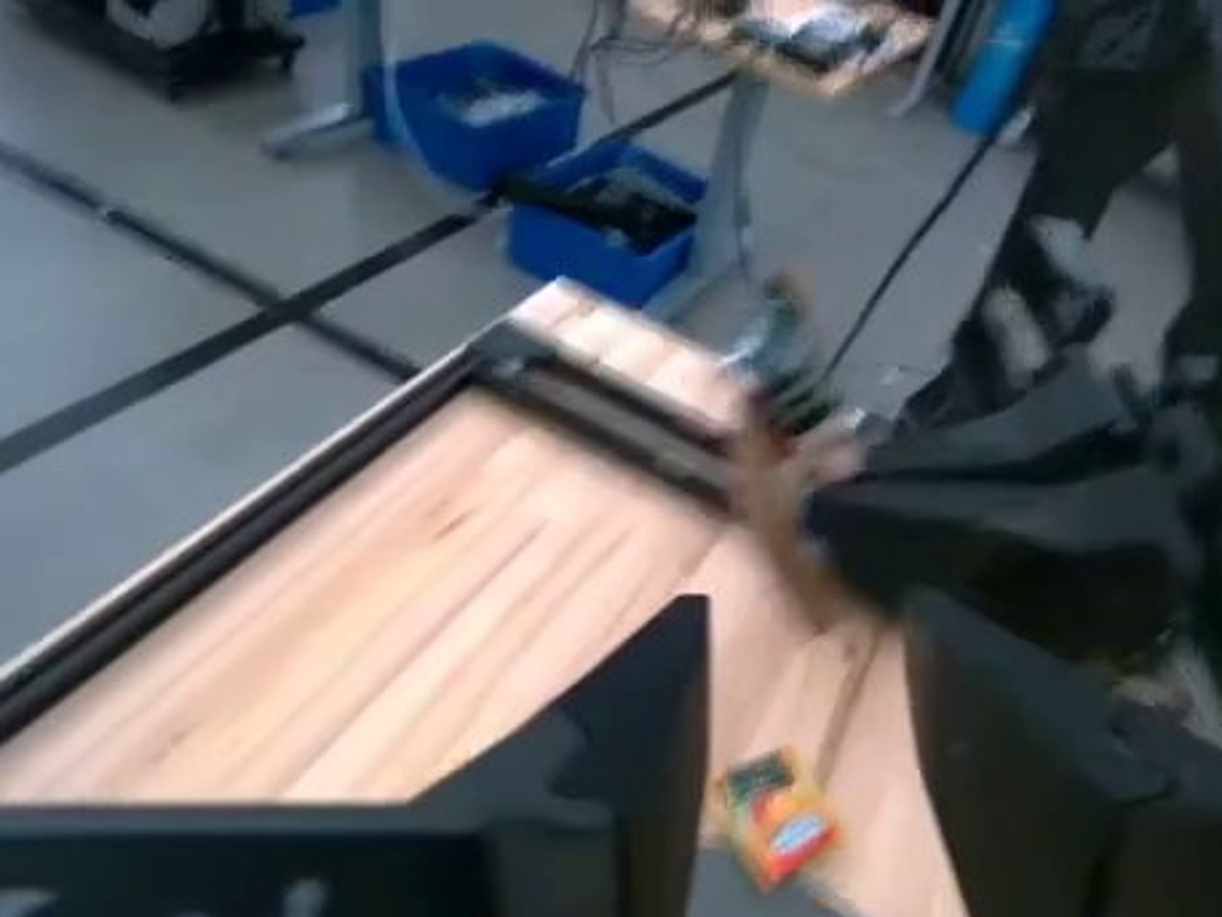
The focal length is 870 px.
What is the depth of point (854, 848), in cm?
52.4
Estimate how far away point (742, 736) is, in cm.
56.0
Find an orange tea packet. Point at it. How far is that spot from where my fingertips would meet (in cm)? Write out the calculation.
Where the fingertips would meet: at (814, 640), depth ≈ 11.0 cm
Orange tea packet: at (771, 819), depth ≈ 51.5 cm
Ahead = object depth − fingertip depth = 51.5 − 11.0 = 40.5 cm
Right of the fingertips ≈ 1.2 cm
Down from the fingertips ≈ 17.8 cm
Distance = √(ahead² + right² + down²) = √(40.5² + 1.2² + 17.8²) = 44.3 cm
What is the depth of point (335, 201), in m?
2.407
